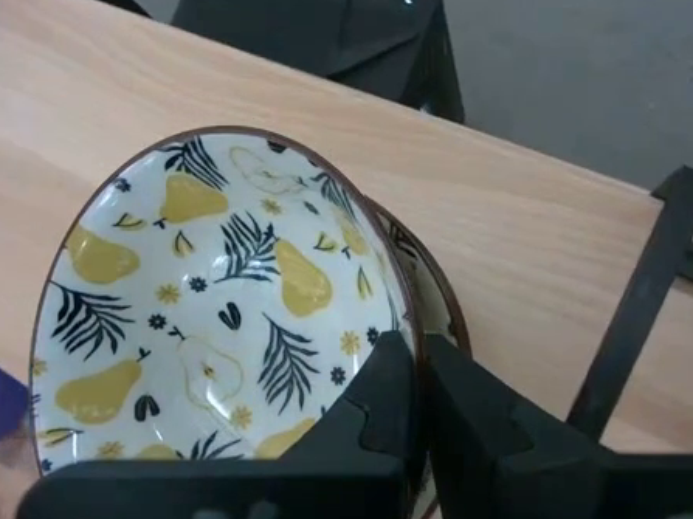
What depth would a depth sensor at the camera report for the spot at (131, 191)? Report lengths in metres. 0.140
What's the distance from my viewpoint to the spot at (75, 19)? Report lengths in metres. 0.274
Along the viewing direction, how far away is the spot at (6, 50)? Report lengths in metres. 0.286
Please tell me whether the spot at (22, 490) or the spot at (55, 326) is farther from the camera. spot at (22, 490)
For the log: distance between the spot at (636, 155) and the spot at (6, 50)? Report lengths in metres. 0.983
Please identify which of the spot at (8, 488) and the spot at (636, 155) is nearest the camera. spot at (8, 488)
